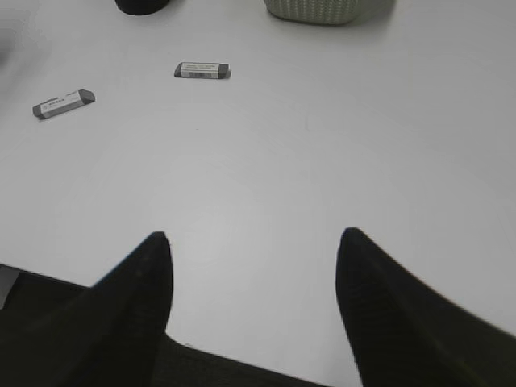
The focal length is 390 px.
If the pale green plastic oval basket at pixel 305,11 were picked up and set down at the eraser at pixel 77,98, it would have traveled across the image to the left.
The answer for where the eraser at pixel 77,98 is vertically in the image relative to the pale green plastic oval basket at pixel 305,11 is down.
